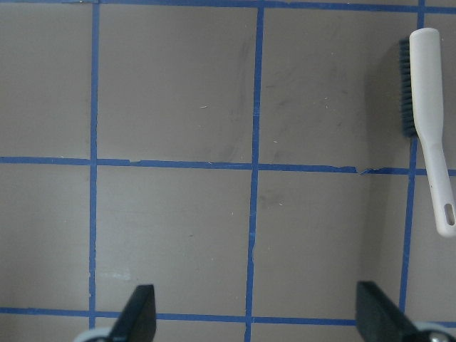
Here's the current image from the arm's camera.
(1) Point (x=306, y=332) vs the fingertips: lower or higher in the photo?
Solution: lower
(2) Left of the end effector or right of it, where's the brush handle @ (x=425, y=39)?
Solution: right
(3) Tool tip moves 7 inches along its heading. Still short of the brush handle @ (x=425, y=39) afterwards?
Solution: yes
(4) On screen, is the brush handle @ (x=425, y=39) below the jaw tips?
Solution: no
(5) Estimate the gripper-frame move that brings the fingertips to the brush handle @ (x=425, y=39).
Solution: right: 9.5 inches, up: 8.0 inches, forward: 11.7 inches
